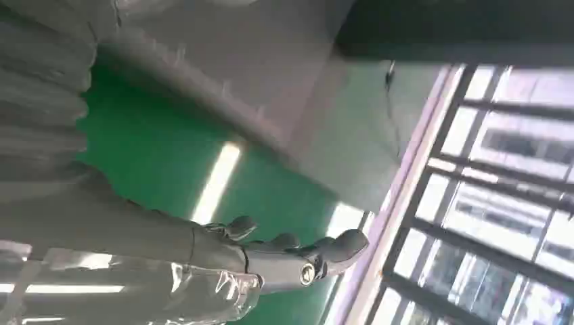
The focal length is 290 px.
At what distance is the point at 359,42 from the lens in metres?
0.319

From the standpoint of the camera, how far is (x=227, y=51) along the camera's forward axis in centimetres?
24.4

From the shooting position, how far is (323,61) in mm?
326
